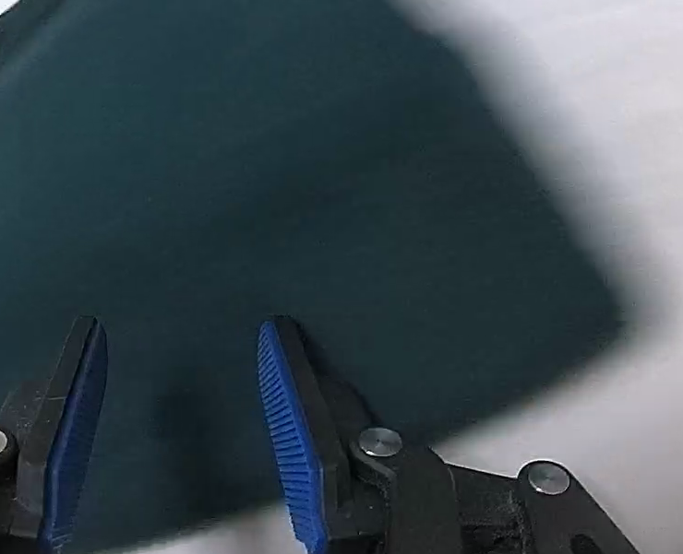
Estimate the real-world distance between the spot at pixel (43,432) and the spot at pixel (581,521). Measure in m. Roughly is fine. Answer: Around 0.08 metres, point to point.
Estimate the real-world distance between the spot at pixel (351,538) and the spot at pixel (558,534). Measure in m. Roughly is fine. Answer: Around 0.03 metres, point to point.
Estimate the real-world distance between the spot at pixel (431,465) and the spot at pixel (32,472). Measure in m. Roughly is fine. Answer: Around 0.06 metres, point to point.
Depth of the spot at pixel (43,432) from the viewer? Measure in m. Roughly is fine. Answer: Estimated at 0.08 metres.
how far away is the spot at pixel (351,538) from the camera in this shot
Measure in m. Roughly is fine. Answer: It's roughly 0.07 metres from the lens.
